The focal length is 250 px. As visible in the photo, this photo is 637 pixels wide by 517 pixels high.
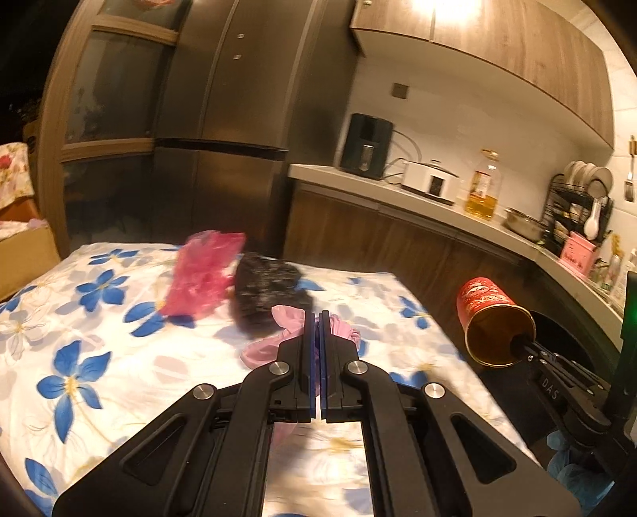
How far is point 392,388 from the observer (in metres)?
0.070

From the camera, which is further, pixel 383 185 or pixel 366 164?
pixel 366 164

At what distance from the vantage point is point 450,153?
1.105 m

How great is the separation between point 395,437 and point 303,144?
0.978 m

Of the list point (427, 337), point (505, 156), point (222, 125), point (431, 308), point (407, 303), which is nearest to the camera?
point (427, 337)

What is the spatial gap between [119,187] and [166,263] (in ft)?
3.064

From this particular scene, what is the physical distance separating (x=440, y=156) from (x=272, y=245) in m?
1.000

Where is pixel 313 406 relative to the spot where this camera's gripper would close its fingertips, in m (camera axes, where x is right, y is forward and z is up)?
(-0.001, -0.060, -0.013)

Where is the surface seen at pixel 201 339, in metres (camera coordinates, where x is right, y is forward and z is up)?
(-0.128, 0.242, -0.087)

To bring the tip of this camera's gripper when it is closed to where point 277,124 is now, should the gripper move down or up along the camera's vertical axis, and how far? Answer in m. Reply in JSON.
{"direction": "up", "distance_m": 0.470}

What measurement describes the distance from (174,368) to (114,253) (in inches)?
12.47

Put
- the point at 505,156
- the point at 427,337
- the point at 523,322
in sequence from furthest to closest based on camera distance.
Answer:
the point at 505,156, the point at 427,337, the point at 523,322

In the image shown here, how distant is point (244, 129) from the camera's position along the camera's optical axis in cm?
72.9

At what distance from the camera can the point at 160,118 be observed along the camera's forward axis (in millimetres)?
838

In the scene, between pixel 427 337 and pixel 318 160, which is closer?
pixel 427 337

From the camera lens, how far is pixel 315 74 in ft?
2.367

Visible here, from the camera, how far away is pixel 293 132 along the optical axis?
77.2 cm

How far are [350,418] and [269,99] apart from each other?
848 mm

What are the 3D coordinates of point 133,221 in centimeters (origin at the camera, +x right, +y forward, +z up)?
(-97.9, 103.5, 20.7)

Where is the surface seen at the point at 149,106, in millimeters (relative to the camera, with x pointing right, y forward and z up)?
(-855, 845, 785)

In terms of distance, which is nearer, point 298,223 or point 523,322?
point 523,322

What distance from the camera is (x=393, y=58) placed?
0.990 meters

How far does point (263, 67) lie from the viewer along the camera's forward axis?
2.052 ft

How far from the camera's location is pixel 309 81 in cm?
71.3

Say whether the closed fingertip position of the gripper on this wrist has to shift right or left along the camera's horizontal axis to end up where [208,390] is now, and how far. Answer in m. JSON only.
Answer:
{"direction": "left", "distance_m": 0.035}

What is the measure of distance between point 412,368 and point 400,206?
61.4 cm

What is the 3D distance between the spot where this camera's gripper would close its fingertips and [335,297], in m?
0.284
